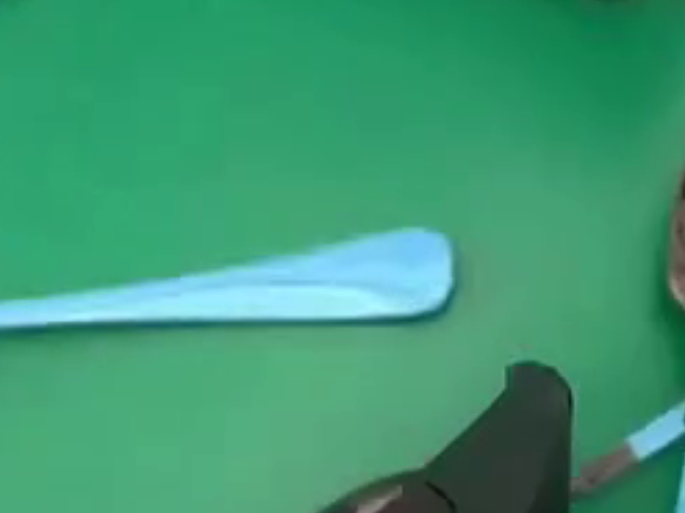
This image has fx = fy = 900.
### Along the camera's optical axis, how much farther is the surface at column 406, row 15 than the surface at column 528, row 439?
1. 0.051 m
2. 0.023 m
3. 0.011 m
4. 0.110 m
4.

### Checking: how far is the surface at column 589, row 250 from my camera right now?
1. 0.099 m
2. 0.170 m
2.

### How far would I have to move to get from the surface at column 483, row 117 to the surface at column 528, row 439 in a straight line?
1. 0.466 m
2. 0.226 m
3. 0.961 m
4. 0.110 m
4.

